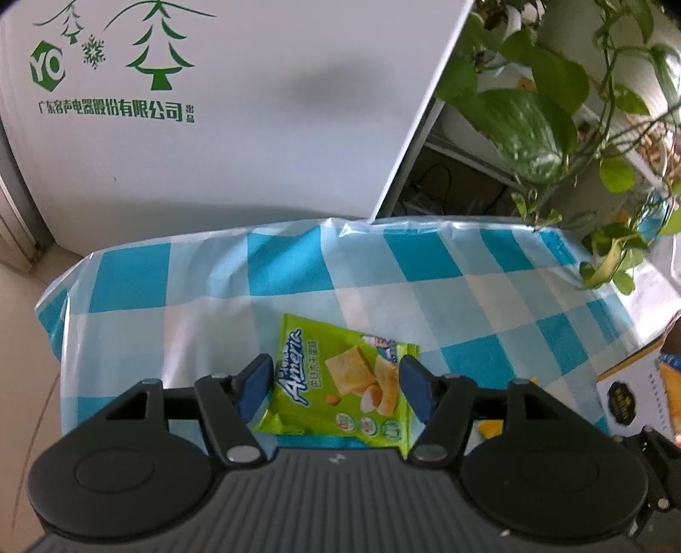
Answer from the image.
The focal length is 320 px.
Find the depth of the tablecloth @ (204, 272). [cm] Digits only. 18.7
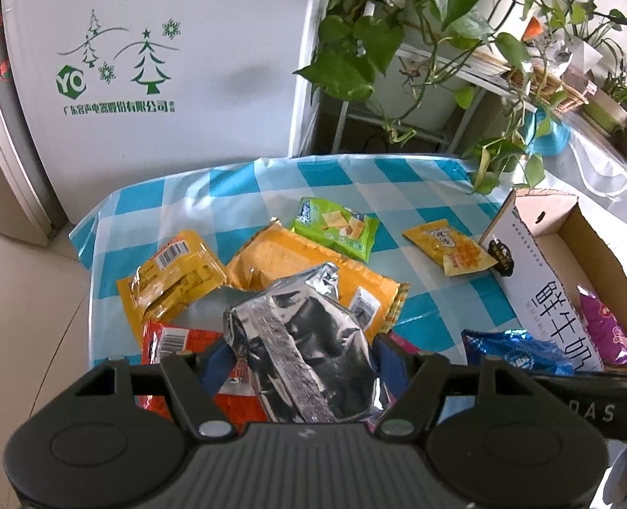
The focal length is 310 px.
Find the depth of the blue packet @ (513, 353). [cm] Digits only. 14.3
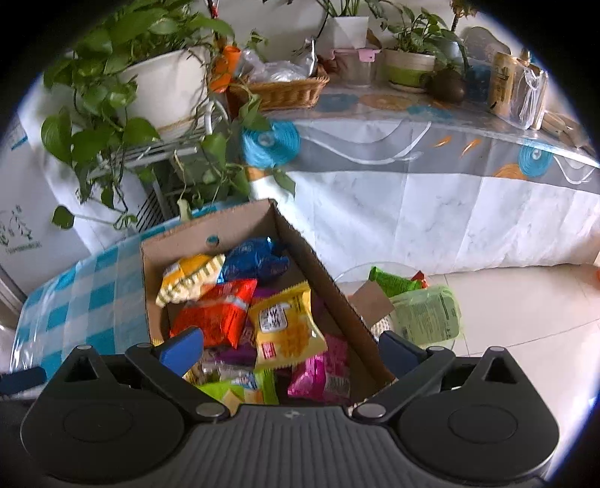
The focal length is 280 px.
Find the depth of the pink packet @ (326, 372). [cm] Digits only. 22.8
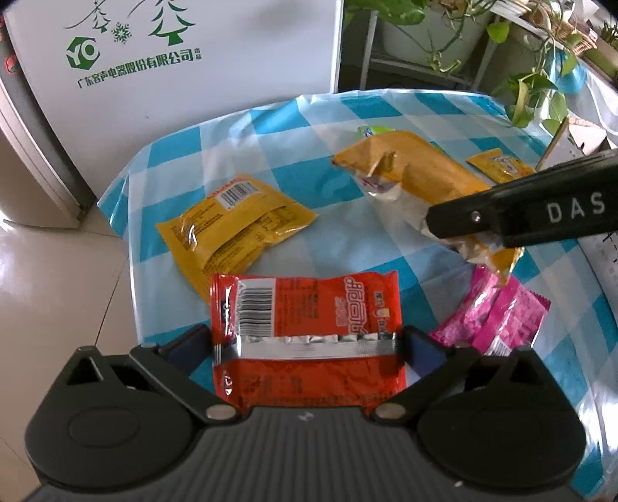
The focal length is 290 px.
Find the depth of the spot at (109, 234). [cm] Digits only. 52.5
